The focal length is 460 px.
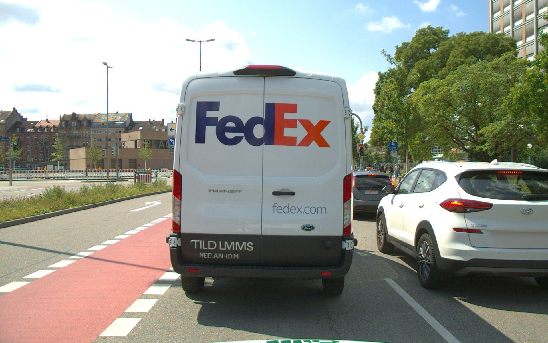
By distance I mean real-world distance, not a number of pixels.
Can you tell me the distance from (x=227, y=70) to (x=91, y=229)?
772 centimetres

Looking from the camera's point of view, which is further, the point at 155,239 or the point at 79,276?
the point at 155,239

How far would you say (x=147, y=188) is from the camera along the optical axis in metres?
26.6

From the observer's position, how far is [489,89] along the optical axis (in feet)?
108

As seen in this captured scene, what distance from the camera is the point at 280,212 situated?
4.71 m

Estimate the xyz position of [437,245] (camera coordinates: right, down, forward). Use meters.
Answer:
(2.01, 0.92, 5.81)

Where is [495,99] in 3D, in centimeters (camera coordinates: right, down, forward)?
(1349, -406, 2863)

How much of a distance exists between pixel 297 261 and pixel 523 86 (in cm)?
1662

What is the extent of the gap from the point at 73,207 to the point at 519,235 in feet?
45.4

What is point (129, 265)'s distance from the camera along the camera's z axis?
7326 millimetres

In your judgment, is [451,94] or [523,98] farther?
[451,94]

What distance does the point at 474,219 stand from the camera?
5.48 m

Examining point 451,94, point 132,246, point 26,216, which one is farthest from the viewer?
point 451,94

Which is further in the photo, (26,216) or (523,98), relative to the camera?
(523,98)

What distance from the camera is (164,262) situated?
7.49 meters

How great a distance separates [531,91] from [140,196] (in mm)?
17283

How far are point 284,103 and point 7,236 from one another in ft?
26.3

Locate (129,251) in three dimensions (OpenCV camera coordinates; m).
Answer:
(-2.72, 1.44, 8.41)

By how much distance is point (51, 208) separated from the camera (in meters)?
14.5

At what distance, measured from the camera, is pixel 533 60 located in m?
18.9

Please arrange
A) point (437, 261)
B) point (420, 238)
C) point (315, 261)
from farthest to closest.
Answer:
point (420, 238) → point (437, 261) → point (315, 261)

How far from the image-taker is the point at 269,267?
4.65 meters

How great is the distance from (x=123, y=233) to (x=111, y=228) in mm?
903
